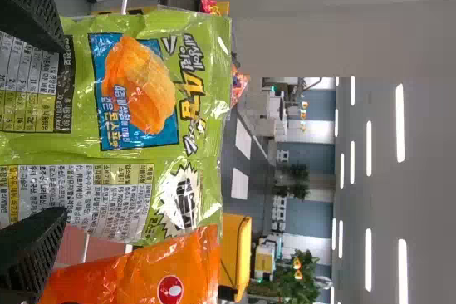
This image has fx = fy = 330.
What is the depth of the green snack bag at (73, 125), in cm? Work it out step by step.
Real size ≈ 11.0 cm
Opposite edges: (70, 221), (78, 22)
Size in pixels = √((78 − 70)² + (221 − 22)²) = 199 px
Depth = focal length × real size ÷ size in pixels = 330 × 11.0 ÷ 199 = 18.2 cm
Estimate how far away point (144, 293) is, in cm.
16.1
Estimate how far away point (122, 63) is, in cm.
18.4
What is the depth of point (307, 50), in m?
1.760
